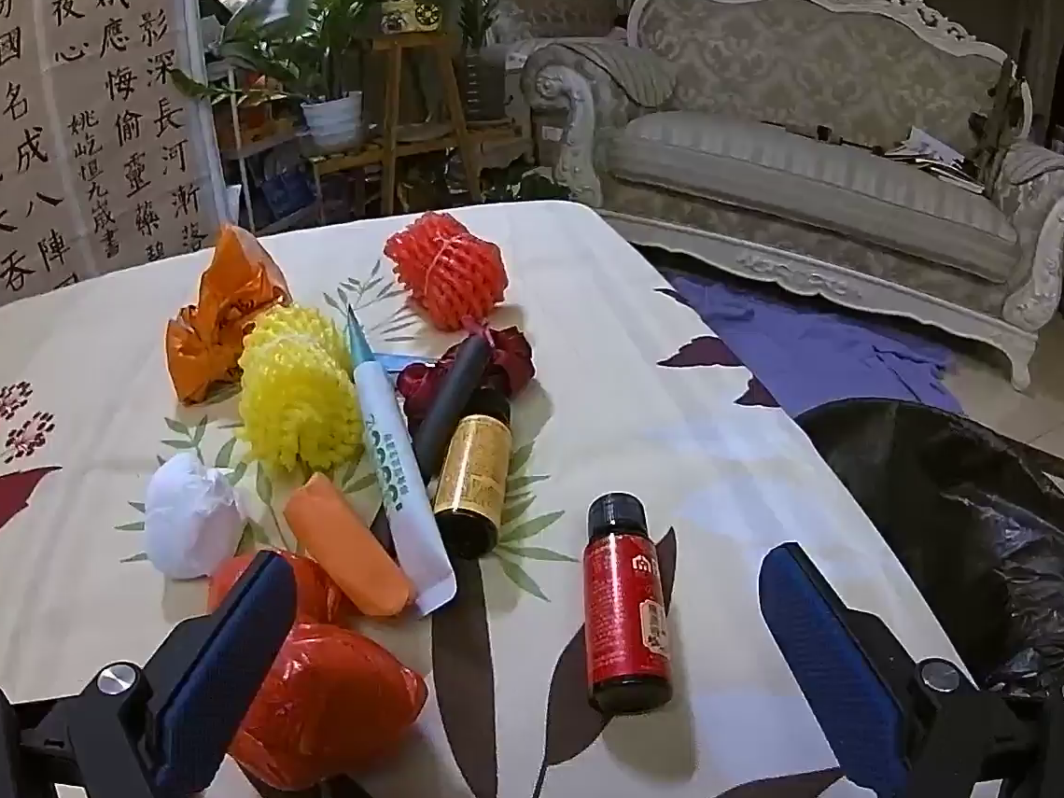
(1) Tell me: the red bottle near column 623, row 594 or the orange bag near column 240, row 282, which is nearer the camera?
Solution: the red bottle
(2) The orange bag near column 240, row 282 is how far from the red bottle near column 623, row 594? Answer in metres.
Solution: 0.235m
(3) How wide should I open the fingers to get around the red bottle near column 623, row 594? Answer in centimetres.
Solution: 2.2cm
